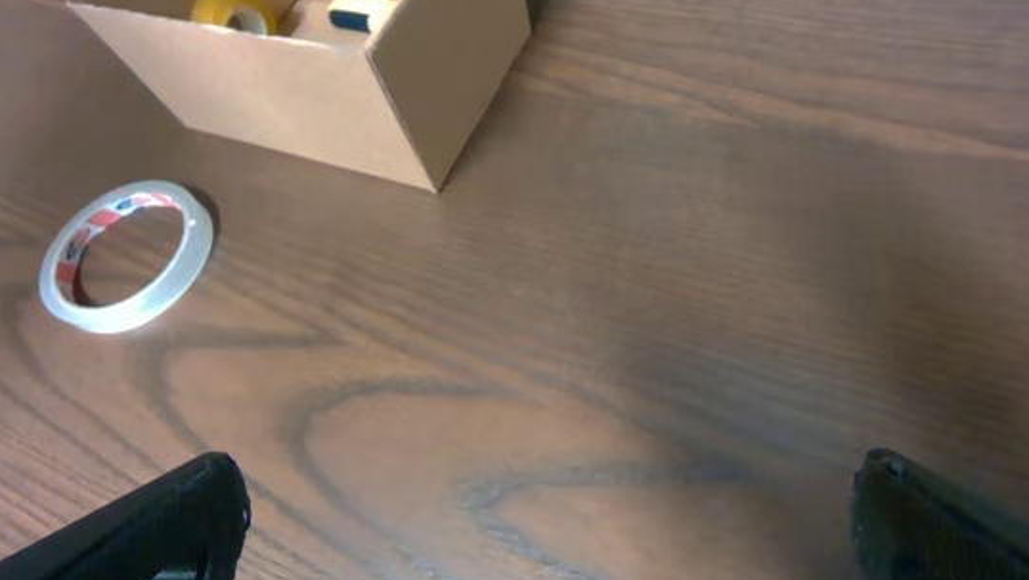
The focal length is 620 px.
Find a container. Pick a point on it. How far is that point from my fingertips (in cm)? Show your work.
Where the fingertips would meet: at (541, 502), depth ≈ 9.5 cm
Container: at (282, 96), depth ≈ 31.4 cm
Forward = object depth - fingertip depth = 31.4 - 9.5 = 21.9 cm
Right of the fingertips ≈ -13.2 cm
Down from the fingertips ≈ -12.5 cm
Total distance = sqrt(forward^2 + right^2 + down^2) = sqrt(21.9^2 + (-13.2)^2 + (-12.5)^2) = 28.5 cm
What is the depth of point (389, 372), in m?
0.293
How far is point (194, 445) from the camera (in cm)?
29.0
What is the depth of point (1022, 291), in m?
0.266
